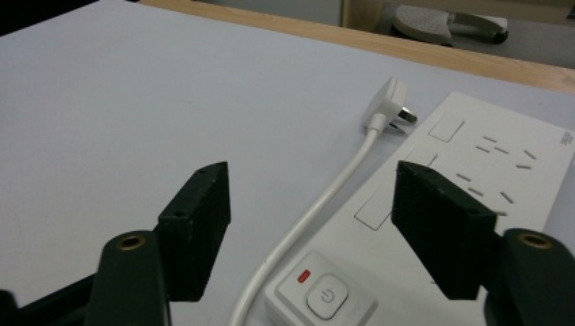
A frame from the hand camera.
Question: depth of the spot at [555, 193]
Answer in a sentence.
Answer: The estimated depth of the spot at [555, 193] from the camera is 0.162 metres.

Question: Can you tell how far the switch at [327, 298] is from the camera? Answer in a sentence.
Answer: From where the picture was taken, the switch at [327, 298] is about 0.128 metres away.

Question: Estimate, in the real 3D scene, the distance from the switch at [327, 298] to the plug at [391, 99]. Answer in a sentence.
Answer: The actual distance between the switch at [327, 298] and the plug at [391, 99] is close to 0.146 metres.

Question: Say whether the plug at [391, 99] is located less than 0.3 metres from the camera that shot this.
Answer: yes

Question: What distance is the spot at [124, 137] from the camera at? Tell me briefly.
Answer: The depth at the spot at [124, 137] is 0.254 metres.

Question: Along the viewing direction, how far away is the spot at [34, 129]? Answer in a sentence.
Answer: The camera sees the spot at [34, 129] at a depth of 0.270 metres.

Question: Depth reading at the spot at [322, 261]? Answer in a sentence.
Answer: Relative to the camera, the spot at [322, 261] sits at a depth of 0.140 metres.

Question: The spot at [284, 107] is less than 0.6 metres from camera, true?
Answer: yes

